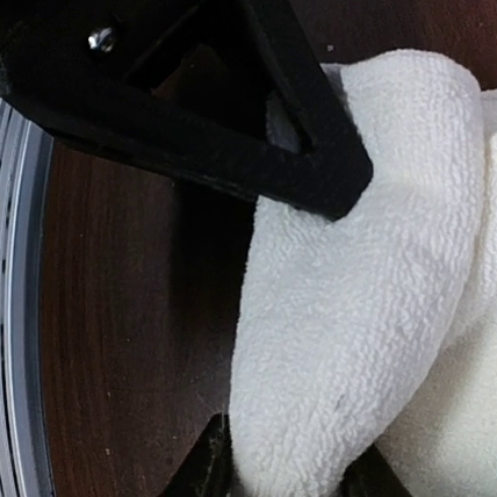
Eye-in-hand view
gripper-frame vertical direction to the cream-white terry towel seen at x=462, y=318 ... up
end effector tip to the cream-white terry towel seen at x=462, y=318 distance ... 0.05 m
